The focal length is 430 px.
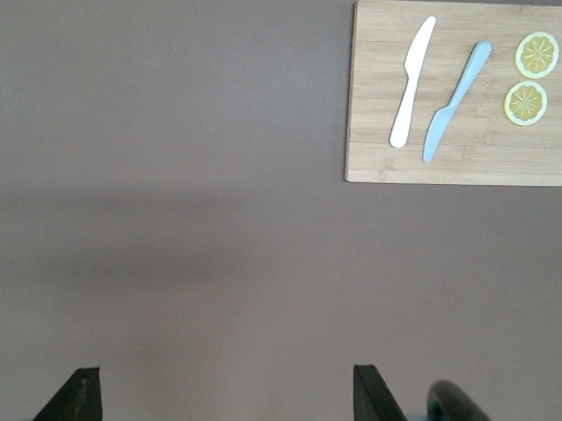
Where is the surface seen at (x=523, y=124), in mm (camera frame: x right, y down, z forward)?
(336, -119, 614)

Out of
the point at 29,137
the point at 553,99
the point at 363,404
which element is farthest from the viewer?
the point at 553,99

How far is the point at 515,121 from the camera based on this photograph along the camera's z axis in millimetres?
612

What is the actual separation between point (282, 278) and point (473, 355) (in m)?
0.33

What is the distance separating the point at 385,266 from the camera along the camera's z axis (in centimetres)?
64.4

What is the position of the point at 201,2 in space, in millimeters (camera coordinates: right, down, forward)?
(-105, -273, 558)

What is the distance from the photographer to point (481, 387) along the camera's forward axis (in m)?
0.69

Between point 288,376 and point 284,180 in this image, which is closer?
point 284,180

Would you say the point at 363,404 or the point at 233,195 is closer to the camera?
the point at 363,404

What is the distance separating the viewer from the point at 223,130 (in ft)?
1.93

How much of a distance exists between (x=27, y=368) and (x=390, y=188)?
1.988 ft

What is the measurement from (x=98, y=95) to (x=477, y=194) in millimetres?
551

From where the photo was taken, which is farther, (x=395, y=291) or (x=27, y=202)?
(x=395, y=291)

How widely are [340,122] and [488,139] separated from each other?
0.21m

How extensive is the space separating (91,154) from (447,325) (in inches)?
22.94

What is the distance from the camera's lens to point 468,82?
593 millimetres

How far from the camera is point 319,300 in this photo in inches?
25.37

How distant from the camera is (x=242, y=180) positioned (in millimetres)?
603

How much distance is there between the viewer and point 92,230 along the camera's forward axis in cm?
59.6

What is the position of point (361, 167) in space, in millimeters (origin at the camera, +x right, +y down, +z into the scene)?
(111, -59, 603)

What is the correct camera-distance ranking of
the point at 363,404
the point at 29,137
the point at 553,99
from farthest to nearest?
1. the point at 553,99
2. the point at 29,137
3. the point at 363,404

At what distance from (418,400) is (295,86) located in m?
0.52

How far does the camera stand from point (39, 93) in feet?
1.83
